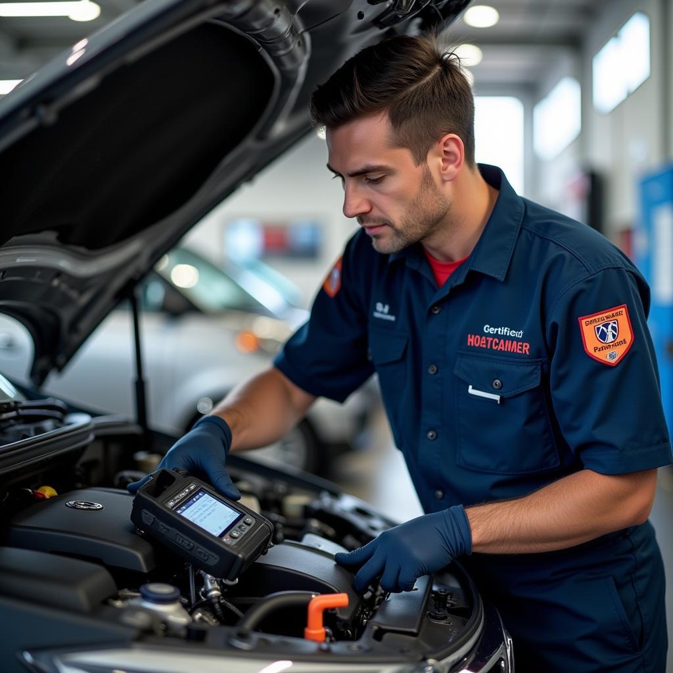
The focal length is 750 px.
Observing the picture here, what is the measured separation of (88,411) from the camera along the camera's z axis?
5.97ft

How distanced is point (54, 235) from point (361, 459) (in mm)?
3754

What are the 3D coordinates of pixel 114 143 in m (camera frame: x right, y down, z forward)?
(-0.38, -0.33, 1.30)

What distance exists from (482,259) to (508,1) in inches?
279

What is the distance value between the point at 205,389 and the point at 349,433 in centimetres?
79

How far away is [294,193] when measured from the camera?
1101cm

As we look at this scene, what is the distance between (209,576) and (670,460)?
0.75m

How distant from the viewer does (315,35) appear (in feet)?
4.34

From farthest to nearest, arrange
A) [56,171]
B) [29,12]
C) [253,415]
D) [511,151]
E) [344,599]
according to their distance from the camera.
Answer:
1. [511,151]
2. [29,12]
3. [253,415]
4. [56,171]
5. [344,599]

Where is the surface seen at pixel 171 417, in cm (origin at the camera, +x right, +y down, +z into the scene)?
(-84, 42, 384)

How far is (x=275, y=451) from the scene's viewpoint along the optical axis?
3.95 metres

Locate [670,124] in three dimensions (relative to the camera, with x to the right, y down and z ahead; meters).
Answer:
(2.69, -1.71, 6.05)

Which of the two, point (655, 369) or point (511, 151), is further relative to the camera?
point (511, 151)

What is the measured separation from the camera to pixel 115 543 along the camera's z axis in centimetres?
103

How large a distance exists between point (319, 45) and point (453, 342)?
60 centimetres

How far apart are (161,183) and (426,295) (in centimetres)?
61

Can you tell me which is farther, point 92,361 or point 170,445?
point 92,361

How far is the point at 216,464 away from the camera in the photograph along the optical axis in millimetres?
1330

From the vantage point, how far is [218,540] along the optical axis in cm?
102

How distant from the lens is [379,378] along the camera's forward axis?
5.07 ft

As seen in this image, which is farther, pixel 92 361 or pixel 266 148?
pixel 92 361

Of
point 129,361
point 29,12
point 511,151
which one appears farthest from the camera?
point 511,151

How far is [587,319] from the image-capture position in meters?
1.22
